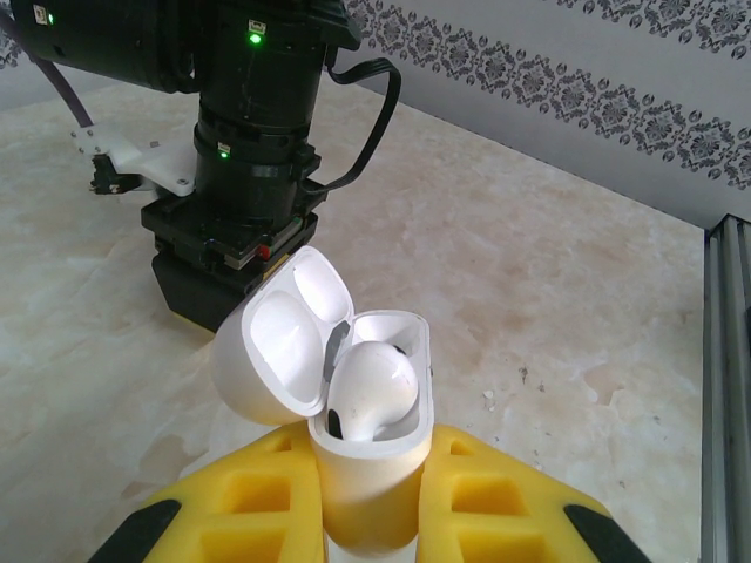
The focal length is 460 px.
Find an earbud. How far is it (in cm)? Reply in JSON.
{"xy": [373, 388], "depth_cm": 7.6}
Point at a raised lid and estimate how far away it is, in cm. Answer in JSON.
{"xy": [276, 345], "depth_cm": 8.1}
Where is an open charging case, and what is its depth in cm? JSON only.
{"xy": [366, 470], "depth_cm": 7.1}
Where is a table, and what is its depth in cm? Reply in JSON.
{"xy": [563, 294], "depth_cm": 42.2}
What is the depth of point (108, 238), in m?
0.368
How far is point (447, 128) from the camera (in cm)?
65.9
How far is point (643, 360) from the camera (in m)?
0.377
